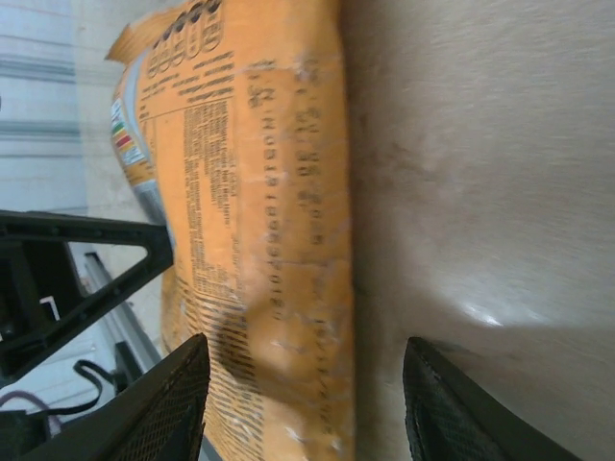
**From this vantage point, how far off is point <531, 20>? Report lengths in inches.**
2.6

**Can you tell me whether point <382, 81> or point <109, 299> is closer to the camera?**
point <382, 81>

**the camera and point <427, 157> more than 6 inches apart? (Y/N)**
N

